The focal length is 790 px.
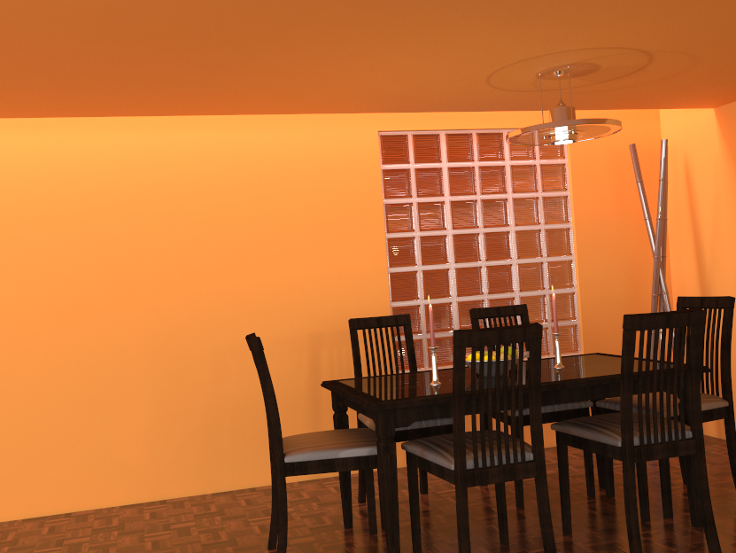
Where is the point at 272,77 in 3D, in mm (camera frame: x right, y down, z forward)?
(-344, -714, 2814)

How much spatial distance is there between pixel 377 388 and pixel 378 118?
1.70 meters

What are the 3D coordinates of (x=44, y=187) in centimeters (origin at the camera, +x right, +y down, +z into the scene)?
(-147, -41, 354)

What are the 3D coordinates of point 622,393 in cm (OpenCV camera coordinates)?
(81, 37, 253)

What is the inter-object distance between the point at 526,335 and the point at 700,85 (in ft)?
5.97

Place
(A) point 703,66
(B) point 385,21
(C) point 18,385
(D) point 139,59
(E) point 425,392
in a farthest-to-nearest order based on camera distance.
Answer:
(C) point 18,385 > (A) point 703,66 > (E) point 425,392 > (D) point 139,59 > (B) point 385,21

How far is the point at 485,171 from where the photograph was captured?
13.7 ft

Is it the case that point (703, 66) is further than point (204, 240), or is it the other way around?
point (204, 240)

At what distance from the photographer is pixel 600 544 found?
8.96 feet

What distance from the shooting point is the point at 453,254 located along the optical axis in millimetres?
4119

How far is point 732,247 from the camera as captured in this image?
4.03 metres

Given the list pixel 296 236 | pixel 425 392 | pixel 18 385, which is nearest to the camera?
pixel 425 392

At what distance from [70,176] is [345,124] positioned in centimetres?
135

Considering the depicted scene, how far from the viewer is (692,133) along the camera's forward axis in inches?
167

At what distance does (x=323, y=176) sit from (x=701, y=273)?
6.83 ft

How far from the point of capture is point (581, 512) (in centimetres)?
309

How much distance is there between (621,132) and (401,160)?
1.30m

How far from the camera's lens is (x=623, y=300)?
4393 mm

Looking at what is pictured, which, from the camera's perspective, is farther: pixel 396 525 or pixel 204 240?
pixel 204 240

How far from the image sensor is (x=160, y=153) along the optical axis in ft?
12.1

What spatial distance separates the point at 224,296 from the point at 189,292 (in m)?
0.17

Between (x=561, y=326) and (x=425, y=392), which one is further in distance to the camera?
(x=561, y=326)

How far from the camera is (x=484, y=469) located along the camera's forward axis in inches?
93.6
